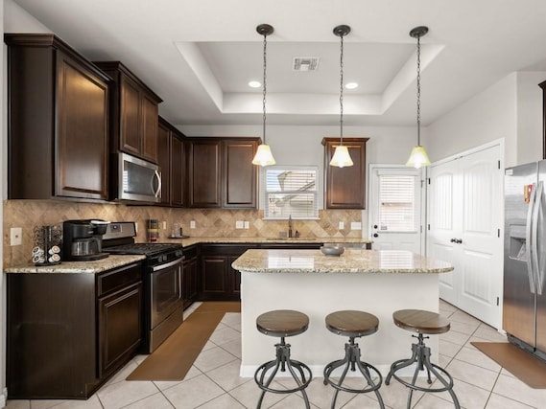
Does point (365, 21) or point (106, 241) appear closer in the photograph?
point (365, 21)

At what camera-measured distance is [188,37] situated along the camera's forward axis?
2.52m

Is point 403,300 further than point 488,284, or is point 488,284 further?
point 488,284

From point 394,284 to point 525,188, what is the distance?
1591mm

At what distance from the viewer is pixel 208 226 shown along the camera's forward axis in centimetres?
489

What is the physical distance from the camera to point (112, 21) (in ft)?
7.56

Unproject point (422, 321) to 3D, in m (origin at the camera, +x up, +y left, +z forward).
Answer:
(-0.75, -0.97, 1.89)

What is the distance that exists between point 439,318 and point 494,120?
2529 mm

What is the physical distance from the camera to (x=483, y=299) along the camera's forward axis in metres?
3.39

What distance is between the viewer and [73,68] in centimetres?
224

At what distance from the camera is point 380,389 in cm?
215

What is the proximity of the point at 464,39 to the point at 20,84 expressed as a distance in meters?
3.37

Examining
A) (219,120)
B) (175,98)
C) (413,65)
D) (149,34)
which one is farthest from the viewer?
(219,120)

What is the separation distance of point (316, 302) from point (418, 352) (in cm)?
77

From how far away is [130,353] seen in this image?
2554mm

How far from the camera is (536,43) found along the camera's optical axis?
8.14ft

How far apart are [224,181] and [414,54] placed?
2925mm

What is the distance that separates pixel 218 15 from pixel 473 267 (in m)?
3.81

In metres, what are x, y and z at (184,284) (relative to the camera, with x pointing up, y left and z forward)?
(-1.00, 1.09, 3.76)

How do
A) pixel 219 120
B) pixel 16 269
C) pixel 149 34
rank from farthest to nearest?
pixel 219 120
pixel 149 34
pixel 16 269

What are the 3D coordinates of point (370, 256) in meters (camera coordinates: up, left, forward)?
(-0.46, -0.86, 2.60)

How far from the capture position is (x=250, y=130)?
4.84 m

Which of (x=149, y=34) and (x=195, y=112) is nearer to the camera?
(x=149, y=34)
